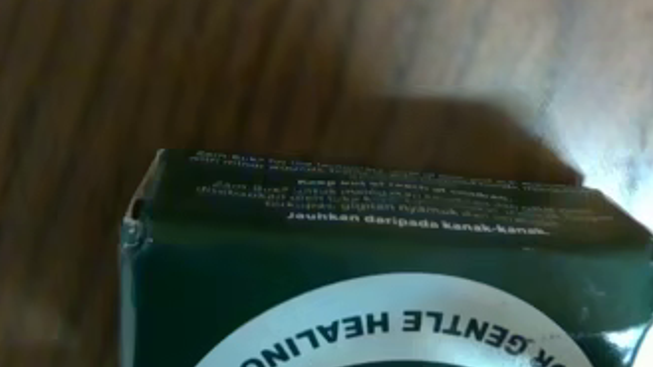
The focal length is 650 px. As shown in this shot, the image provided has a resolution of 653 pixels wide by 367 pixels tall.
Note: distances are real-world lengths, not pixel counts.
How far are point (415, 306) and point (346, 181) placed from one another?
0.021 meters

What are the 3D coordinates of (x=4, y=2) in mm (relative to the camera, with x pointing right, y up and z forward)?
(-38, 21, 79)

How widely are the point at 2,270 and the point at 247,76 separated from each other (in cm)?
4.3

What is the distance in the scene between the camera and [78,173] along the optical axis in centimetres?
8.7

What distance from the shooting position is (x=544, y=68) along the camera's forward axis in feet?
0.288

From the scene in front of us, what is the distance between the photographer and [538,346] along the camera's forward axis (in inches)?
2.77

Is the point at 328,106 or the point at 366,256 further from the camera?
the point at 328,106

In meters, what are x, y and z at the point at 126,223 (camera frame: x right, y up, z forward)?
(-0.020, -0.004, 0.066)

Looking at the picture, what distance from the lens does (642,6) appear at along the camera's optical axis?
8.6cm

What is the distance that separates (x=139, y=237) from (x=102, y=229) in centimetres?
2.8

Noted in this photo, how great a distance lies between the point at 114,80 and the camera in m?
0.083

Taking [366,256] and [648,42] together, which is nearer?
[366,256]

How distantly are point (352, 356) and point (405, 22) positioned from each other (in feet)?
0.141

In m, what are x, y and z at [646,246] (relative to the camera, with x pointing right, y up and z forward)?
(0.037, -0.007, 0.071)

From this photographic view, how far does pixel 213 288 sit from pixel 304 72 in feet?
0.108

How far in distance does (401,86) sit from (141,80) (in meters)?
0.034

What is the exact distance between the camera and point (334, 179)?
0.269 feet

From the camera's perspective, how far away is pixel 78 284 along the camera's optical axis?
9.2 centimetres

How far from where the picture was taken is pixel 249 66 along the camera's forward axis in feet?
0.276

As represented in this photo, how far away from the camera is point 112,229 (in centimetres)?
8.9
